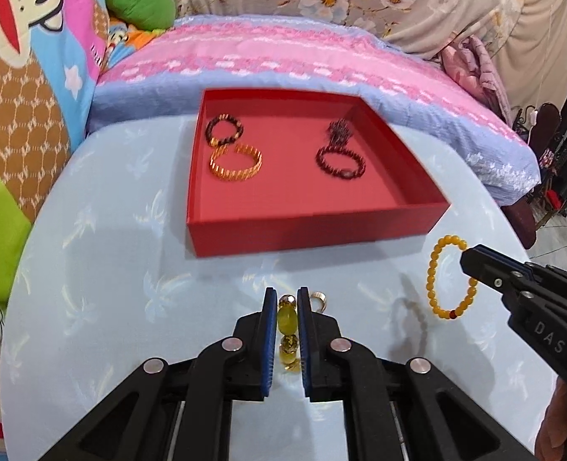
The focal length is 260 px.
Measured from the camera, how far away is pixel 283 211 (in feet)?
0.821

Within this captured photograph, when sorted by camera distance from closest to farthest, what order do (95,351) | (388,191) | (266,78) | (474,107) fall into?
1. (95,351)
2. (388,191)
3. (266,78)
4. (474,107)

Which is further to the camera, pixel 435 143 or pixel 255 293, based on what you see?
pixel 435 143

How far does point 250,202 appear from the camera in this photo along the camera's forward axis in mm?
253

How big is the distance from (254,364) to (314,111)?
37.5 cm

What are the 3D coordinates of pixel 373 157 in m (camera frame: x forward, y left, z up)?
(0.331, -0.124, 0.100)

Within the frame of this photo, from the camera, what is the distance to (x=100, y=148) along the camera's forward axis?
0.284 metres

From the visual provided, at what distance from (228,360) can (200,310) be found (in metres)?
0.120

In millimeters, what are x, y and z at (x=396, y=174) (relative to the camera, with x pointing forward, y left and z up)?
(299, -143, 70)

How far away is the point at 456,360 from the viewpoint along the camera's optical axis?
0.173 metres

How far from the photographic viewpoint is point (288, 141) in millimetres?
326

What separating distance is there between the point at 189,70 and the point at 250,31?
0.456m

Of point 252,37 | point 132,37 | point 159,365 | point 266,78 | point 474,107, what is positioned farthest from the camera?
point 474,107

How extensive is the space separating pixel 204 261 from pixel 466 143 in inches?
23.82

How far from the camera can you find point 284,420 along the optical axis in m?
0.141

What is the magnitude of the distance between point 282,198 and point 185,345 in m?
0.167

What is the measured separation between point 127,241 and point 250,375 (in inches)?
7.64

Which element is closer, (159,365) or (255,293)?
(159,365)

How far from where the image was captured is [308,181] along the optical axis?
0.928 ft

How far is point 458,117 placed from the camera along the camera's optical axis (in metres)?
0.474

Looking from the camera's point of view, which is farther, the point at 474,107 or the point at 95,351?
the point at 474,107

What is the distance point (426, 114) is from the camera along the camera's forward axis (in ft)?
1.443

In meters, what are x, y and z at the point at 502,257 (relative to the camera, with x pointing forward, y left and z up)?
(0.125, -0.145, -0.018)
